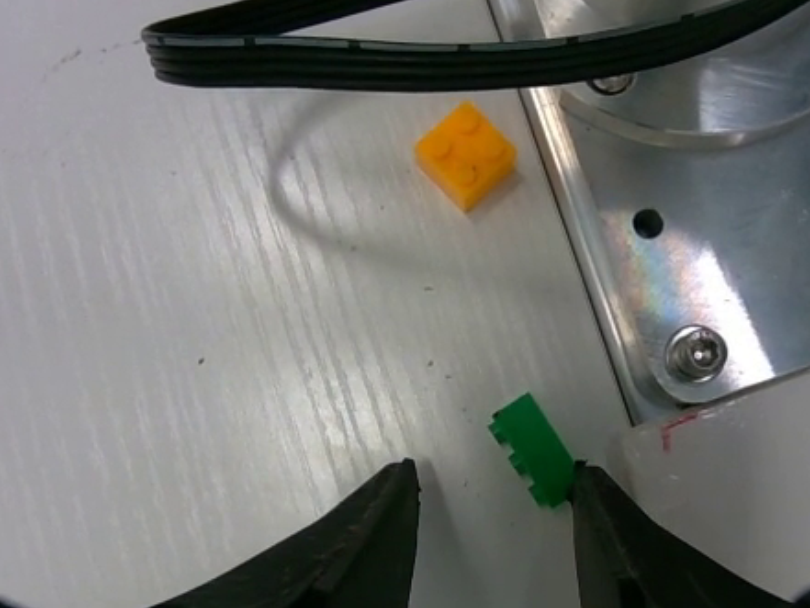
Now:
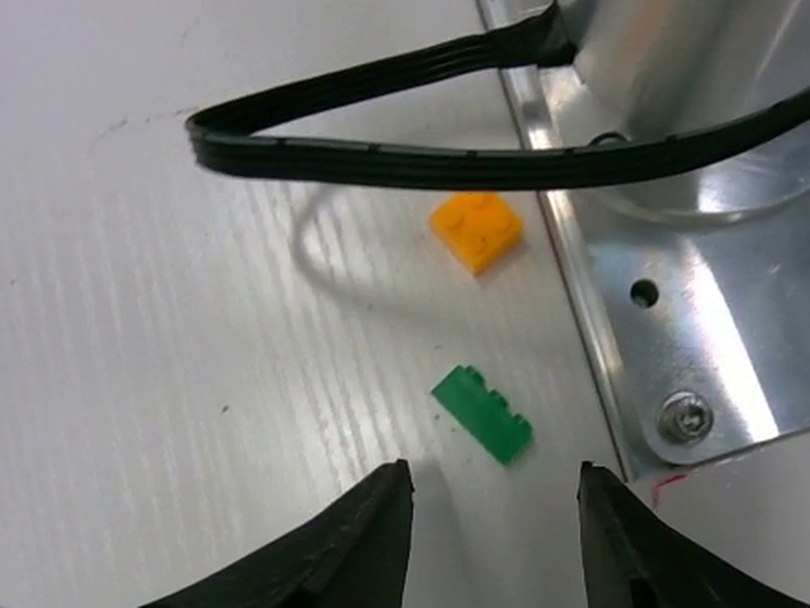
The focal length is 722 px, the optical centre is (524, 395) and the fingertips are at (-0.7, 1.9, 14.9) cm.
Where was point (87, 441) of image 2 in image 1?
[51, 400]
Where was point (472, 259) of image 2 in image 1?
[463, 192]
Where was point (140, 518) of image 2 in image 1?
[113, 481]
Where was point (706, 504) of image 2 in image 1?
[719, 450]
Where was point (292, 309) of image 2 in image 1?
[270, 252]
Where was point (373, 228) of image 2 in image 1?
[354, 163]
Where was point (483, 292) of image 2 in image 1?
[476, 229]
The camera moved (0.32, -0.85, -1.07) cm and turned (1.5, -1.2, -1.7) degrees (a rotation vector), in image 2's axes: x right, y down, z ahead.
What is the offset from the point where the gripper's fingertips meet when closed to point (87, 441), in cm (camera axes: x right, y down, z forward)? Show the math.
Match in image 1: (51, 400)
Lens distortion: small
Without the rotation = (51, 400) rotated by (-1.5, 1.2, 1.7) degrees = (72, 405)
Disparity in y = 405 − 441 = -36 px
Pixels from centre = 405 − 395 = 10 px
Depth = (focal length × move down − pixels from centre × move ahead) / disparity = (722 × (-0.85) − 10 × (-1.07)) / (-36) = (-613.7 − (-10.7)) / (-36) = -603 / (-36) = 16.8 cm
Right of the camera = (x − centre x) × depth / focal length = (87 − 524) × 16.8 / 722 = -10.2 cm
Down from the camera = (y − centre y) × depth / focal length = (441 − 395) × 16.8 / 722 = 1.1 cm
Offset = (right, down, depth) − fingertips = (-10.2, 1.1, 16.8) − (-0.7, 1.9, 14.9) = (-9.5, -0.8, 1.9) cm
Between the fingers? no
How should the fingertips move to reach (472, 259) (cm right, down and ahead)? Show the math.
Match in image 1: (463, 192)
Lens distortion: small
Without the rotation = (463, 192) rotated by (-1.5, 1.2, 1.7) degrees = (484, 211)
Disparity in y = 211 − 259 = -48 px
Pixels from centre = 211 − 395 = -184 px
Depth = (focal length × move down − pixels from centre × move ahead) / disparity = (722 × (-0.85) − (-184) × (-1.07)) / (-48) = (-613.7 − 196.88) / (-48) = -810.58 / (-48) = 16.9 cm
Right of the camera = (x − centre x) × depth / focal length = (472 − 524) × 16.9 / 722 = -1.2 cm
Down from the camera = (y − centre y) × depth / focal length = (259 − 395) × 16.9 / 722 = -3.2 cm
Offset = (right, down, depth) − fingertips = (-1.2, -3.2, 16.9) − (-0.7, 1.9, 14.9) = (-0.5, -5.1, 2.0) cm
Between the fingers? no
